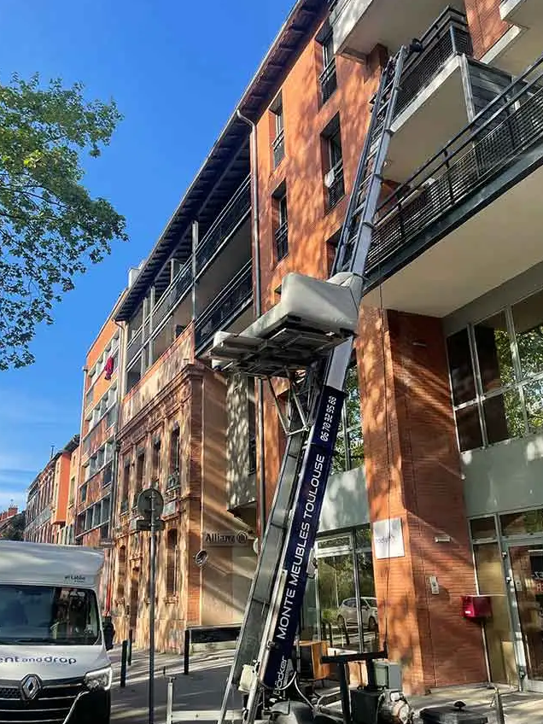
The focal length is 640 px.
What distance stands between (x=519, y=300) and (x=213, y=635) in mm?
11127

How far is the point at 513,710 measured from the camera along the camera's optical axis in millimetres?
8625

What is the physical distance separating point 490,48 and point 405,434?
7127mm

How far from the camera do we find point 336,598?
45.8ft

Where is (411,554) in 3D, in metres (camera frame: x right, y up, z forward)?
(2.44, -3.36, 11.06)

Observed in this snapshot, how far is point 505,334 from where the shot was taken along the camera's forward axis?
1140cm

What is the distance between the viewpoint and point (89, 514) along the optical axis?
40.2 meters

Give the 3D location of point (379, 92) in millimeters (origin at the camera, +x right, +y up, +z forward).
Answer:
(1643, 4091, 9724)

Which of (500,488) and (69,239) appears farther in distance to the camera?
(69,239)

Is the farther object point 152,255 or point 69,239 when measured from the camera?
point 152,255

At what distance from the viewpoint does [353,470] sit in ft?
44.5

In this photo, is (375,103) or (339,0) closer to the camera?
(375,103)

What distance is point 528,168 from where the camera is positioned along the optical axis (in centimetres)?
862

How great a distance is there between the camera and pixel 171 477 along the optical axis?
77.4 feet

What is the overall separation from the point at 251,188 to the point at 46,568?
585 inches

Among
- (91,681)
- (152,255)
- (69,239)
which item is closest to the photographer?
(91,681)

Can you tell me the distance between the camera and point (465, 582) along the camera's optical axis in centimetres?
1126

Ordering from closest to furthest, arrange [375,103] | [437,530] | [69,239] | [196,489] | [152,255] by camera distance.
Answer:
1. [375,103]
2. [437,530]
3. [69,239]
4. [196,489]
5. [152,255]

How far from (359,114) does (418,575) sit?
1028 cm

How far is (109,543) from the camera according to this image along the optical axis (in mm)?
28138

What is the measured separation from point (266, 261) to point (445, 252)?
885 centimetres

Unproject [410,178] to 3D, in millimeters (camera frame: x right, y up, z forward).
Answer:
(2484, 3291, 11422)

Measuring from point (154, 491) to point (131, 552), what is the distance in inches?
783
